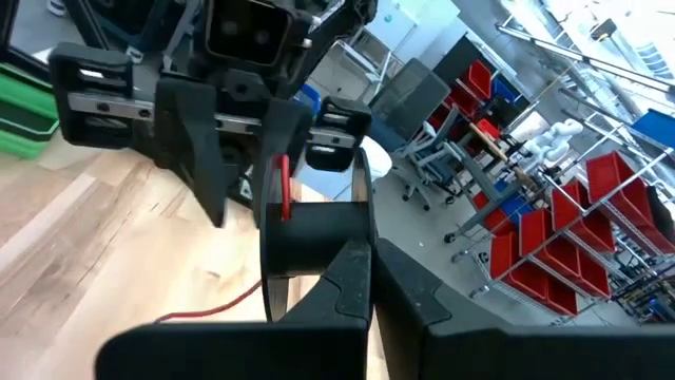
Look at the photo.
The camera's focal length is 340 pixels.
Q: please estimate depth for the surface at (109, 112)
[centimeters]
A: 18.8 cm
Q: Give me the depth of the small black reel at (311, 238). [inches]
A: 4.7 in
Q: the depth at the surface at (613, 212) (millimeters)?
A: 2586 mm
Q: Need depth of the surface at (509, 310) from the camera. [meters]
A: 3.184 m
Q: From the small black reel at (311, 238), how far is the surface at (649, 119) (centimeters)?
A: 354.6 cm
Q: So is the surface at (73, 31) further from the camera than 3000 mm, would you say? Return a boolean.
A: False
